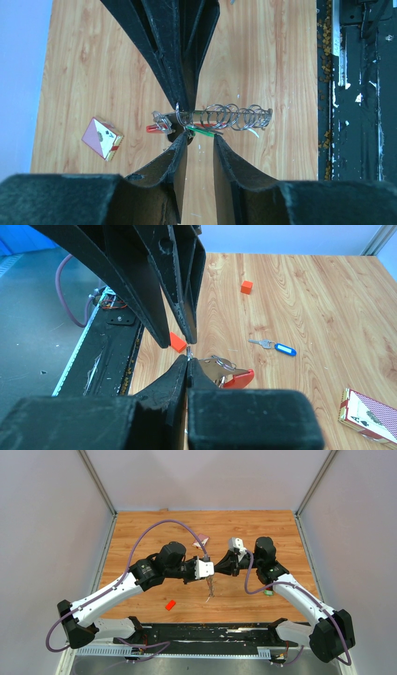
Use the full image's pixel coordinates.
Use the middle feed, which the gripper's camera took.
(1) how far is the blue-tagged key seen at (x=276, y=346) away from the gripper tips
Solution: The distance from the fingertips to the blue-tagged key seen at (x=276, y=346) is 35.4 cm.
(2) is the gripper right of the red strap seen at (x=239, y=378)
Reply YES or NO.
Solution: NO
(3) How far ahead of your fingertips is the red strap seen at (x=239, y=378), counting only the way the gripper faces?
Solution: Looking down the gripper's axis, the fingertips are behind the red strap seen at (x=239, y=378) by 0.8 cm.
